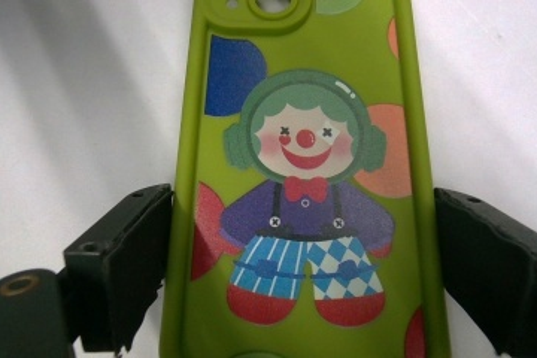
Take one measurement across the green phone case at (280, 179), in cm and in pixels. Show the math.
Actual size ≈ 6.6 cm
Opposite edges: (176, 179), (430, 179)
Apparent size = 430 - 176 = 254 px
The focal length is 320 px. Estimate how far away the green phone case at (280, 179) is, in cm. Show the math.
Depth = focal length × actual size / apparent size = 320 × 6.6 / 254 = 8.3 cm
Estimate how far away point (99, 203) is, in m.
0.103
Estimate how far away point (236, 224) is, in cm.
8.2
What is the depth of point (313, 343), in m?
0.076
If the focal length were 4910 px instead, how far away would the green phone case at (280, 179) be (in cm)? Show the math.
Depth = focal length × actual size / apparent size = 4910 × 6.6 / 254 = 127.6 cm
